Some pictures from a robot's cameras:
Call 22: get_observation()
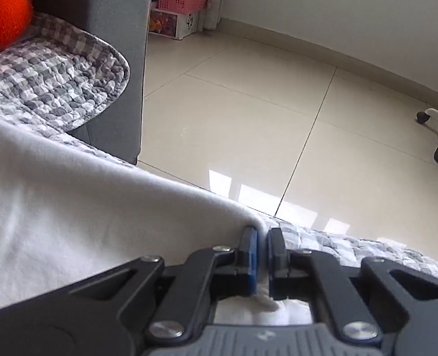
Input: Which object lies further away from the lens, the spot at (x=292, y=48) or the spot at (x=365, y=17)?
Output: The spot at (x=292, y=48)
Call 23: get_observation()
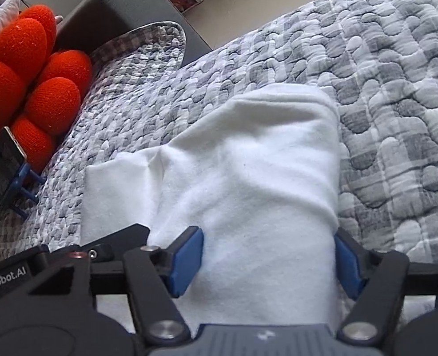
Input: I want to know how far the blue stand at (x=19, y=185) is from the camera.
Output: 50cm
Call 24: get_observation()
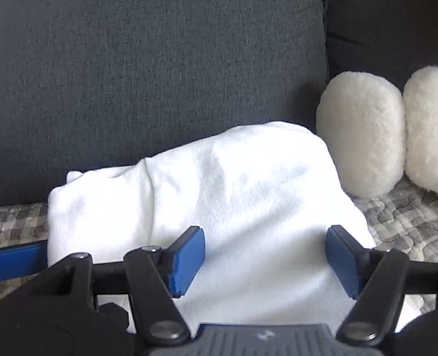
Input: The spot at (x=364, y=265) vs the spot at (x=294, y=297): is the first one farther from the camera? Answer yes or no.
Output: No
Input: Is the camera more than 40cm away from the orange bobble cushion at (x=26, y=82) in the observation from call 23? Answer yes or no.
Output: Yes
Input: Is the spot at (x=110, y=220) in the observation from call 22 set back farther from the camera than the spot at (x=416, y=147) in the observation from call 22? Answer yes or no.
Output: No
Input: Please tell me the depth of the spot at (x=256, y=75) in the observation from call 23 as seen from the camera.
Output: 27cm
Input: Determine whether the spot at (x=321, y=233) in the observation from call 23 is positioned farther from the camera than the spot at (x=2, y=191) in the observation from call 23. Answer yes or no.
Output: No
